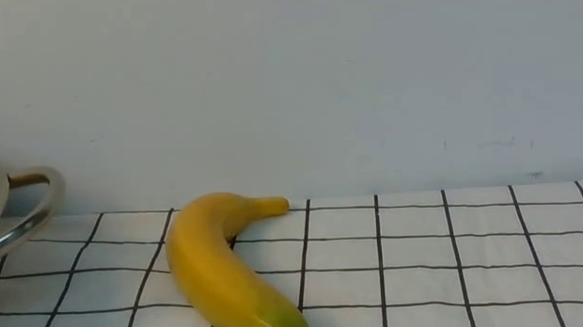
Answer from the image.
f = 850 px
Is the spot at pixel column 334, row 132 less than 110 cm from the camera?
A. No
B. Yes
B
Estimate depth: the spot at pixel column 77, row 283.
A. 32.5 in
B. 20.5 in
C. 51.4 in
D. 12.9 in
B
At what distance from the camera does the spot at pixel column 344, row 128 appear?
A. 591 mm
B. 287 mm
A
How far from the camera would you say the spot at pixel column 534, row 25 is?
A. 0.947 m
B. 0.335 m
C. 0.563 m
C
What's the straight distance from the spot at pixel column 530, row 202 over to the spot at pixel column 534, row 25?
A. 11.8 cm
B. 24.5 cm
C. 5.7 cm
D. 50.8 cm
A
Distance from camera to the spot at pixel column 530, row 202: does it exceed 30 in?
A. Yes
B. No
B
